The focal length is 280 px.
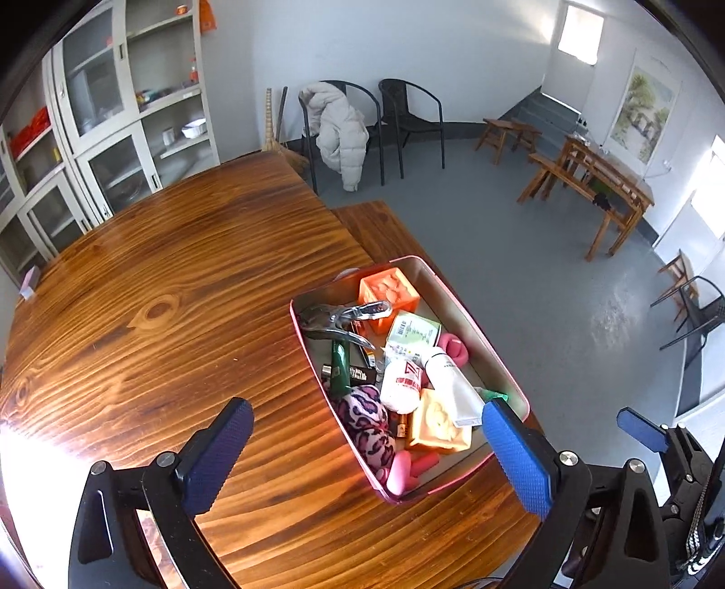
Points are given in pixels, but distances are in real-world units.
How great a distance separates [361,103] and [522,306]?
75.14 inches

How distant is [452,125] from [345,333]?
3.164 metres

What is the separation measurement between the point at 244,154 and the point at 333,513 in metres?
2.170

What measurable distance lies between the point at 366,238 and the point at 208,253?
57.3 centimetres

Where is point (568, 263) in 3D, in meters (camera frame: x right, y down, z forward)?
(1.475, -0.402, 1.635)

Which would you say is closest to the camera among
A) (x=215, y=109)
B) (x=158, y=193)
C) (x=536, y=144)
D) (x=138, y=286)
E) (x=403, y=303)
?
(x=403, y=303)

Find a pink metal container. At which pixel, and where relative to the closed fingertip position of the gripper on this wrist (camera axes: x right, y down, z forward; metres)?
[500,369], offset (0.146, 0.021, 0.150)

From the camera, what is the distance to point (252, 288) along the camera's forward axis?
37.7cm

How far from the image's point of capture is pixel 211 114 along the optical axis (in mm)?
1256

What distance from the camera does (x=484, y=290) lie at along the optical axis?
1415mm

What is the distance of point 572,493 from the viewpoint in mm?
48

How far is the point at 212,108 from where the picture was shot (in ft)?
4.021

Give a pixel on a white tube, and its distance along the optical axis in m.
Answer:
(453, 385), 0.236 m

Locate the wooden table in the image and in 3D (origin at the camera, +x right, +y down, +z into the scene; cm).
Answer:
(159,317), at (-31.3, -0.2, 33.7)

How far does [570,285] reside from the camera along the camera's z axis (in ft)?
4.992

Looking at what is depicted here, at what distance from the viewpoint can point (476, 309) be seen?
1.345 m

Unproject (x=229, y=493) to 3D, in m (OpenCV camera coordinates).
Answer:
(-0.147, 0.186, 0.229)

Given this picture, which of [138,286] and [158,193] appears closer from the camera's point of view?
[138,286]

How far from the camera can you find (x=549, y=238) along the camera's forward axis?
5.821 feet

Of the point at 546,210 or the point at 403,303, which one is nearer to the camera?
the point at 403,303

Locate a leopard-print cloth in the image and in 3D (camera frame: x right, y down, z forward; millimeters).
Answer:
[365,419], at (-1, 93, 246)

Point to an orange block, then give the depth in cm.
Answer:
(389, 292), 32.0 cm
